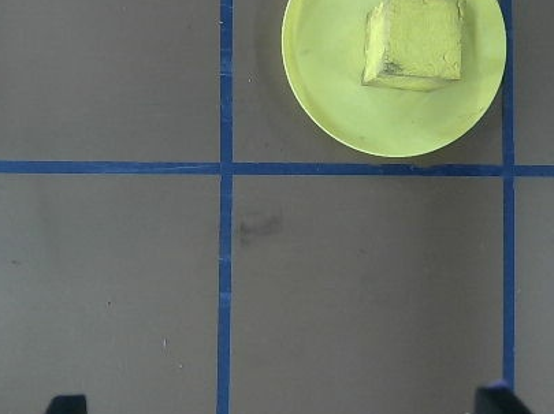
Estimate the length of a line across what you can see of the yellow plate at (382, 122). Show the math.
Actual span ≈ 18.3 cm
Opposite edges: (282, 43), (505, 43)
Apparent span = 505 − 282 = 223 px
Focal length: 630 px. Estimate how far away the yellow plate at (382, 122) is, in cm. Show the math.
Depth = focal length × actual span ÷ apparent span = 630 × 18.3 ÷ 223 = 51.7 cm
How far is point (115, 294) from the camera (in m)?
0.51
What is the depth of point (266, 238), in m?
0.52
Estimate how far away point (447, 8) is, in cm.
46.5
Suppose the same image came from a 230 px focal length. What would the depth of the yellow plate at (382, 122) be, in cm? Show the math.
Depth = focal length × actual span ÷ apparent span = 230 × 18.3 ÷ 223 = 18.9 cm
